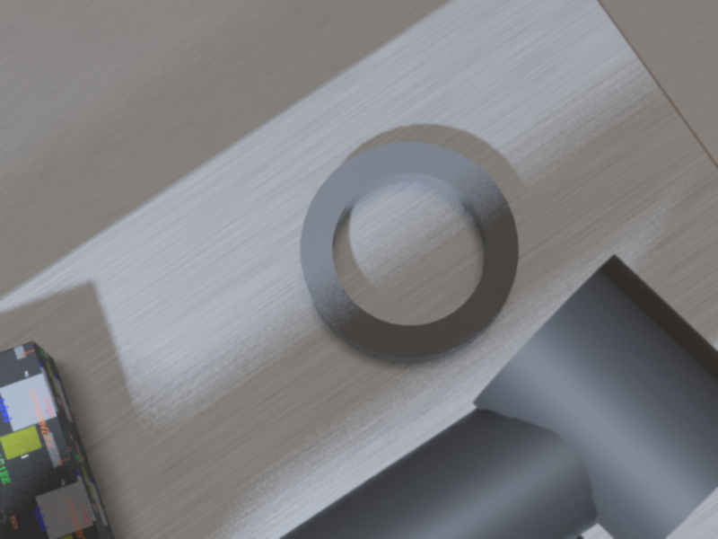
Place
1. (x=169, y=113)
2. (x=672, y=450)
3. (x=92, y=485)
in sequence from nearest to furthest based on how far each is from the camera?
(x=672, y=450), (x=92, y=485), (x=169, y=113)

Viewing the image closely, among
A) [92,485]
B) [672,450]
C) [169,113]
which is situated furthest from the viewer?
[169,113]

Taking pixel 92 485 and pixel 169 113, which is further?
pixel 169 113

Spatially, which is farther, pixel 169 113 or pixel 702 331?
pixel 169 113

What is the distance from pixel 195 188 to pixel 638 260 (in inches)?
8.90

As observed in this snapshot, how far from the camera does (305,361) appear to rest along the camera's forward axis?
114.8 centimetres

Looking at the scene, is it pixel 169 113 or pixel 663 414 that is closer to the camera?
pixel 663 414

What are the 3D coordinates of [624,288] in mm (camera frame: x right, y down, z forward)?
(77, 6, 670)

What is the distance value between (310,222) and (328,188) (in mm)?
19

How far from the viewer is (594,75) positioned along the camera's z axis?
1.170 m

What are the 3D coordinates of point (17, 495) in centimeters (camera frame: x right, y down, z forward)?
(-15.8, 10.4, 106.2)

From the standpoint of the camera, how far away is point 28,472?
1064 mm

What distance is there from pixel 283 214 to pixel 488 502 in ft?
1.664

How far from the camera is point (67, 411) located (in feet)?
3.680

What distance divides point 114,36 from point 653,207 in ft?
2.935

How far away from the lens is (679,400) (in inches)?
25.89

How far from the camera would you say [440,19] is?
1.175m

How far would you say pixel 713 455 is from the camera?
25.79 inches

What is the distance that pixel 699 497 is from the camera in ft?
2.146

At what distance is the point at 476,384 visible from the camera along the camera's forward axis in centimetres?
114.6

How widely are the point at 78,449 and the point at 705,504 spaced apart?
0.309 m

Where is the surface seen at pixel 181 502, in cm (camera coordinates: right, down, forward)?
(-8.8, 11.5, 113.7)

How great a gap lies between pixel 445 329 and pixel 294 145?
0.125 metres
